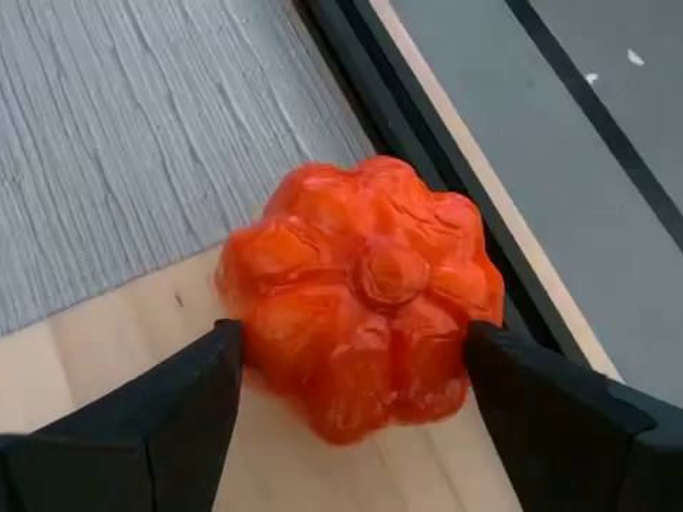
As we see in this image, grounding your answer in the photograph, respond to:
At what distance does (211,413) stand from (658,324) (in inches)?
55.31

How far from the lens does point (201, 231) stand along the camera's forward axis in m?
0.162

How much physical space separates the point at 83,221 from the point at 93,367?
0.051 metres

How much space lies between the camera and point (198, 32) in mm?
186

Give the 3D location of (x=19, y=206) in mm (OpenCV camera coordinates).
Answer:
(-112, -17, 153)

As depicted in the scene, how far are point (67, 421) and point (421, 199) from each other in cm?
9.1

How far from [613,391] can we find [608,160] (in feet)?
4.843

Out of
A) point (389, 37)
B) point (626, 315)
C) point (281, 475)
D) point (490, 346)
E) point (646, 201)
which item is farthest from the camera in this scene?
point (646, 201)

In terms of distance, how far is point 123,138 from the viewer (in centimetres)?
16.7

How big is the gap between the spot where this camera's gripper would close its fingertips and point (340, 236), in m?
0.024

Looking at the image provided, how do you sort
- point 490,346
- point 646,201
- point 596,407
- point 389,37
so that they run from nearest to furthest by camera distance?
point 596,407, point 490,346, point 389,37, point 646,201

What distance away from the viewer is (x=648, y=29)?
1422mm

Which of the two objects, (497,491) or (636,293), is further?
(636,293)

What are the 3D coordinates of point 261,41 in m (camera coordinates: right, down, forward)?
(-0.033, -0.088, 0.189)

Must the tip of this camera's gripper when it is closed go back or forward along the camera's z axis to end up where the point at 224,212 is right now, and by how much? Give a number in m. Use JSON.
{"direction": "forward", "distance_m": 0.056}

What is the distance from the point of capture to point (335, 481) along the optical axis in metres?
0.145

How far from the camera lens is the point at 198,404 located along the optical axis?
7.4 centimetres

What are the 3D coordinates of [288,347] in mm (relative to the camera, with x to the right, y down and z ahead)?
(-12, 20, 102)

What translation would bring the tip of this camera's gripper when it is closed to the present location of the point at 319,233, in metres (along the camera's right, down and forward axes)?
(-0.010, -0.025, 0.001)

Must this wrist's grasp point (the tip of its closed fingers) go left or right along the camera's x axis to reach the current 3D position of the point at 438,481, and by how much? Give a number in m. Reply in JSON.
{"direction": "right", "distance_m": 0.027}

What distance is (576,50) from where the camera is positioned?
4.508 feet

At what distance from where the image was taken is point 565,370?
0.080 meters

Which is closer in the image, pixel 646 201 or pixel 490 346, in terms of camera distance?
pixel 490 346

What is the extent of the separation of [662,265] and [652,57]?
24.47 inches

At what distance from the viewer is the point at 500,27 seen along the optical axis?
1415 mm

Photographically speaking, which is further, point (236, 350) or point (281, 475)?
point (281, 475)

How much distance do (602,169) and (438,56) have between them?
0.558 metres
